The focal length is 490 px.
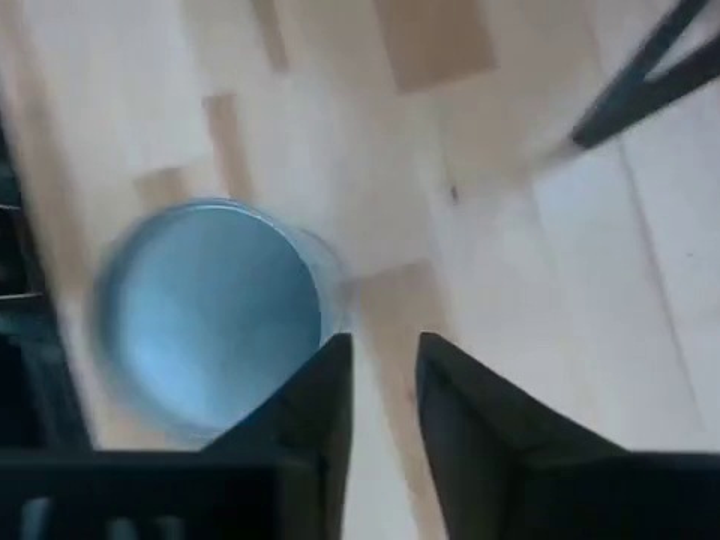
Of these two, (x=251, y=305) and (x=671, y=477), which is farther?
(x=251, y=305)

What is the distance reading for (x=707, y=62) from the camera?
0.135 m

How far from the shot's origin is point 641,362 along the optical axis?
212 mm

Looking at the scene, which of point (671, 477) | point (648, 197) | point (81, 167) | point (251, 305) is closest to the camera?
point (671, 477)

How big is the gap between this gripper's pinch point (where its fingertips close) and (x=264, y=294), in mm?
37

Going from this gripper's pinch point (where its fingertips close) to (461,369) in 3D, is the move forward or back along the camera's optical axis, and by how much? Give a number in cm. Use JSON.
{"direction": "back", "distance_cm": 2.5}

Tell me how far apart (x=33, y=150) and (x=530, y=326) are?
25.7 cm

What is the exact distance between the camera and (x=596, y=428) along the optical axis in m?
0.212

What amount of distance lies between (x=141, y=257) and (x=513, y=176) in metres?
0.162

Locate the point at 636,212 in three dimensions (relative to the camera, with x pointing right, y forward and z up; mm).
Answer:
(121, 214, 25)

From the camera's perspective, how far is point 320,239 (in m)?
0.226

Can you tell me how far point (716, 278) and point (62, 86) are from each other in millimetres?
320

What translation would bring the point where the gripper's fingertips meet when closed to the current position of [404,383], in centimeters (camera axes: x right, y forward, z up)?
(1.3, 11.1, -3.3)

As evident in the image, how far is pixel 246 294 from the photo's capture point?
0.410 ft

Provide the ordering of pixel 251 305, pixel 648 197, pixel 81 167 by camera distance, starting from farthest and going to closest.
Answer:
pixel 81 167 > pixel 648 197 > pixel 251 305

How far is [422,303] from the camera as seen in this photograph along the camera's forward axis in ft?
0.725

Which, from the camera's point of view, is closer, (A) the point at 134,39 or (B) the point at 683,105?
(B) the point at 683,105

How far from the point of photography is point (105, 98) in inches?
9.32

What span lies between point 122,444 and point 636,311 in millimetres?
245

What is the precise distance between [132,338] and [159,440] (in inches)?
4.86

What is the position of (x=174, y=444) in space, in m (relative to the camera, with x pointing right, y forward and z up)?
(-0.088, 0.226, -0.083)

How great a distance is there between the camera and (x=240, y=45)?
0.232 m

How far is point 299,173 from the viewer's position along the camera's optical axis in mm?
228

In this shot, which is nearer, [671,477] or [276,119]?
[671,477]

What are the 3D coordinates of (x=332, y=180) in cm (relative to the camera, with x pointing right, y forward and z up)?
(-1.3, 22.6, 4.2)

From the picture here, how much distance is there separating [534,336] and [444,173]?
0.083m

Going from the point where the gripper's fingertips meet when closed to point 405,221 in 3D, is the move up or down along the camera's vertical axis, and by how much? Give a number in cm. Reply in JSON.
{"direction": "up", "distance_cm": 4.1}
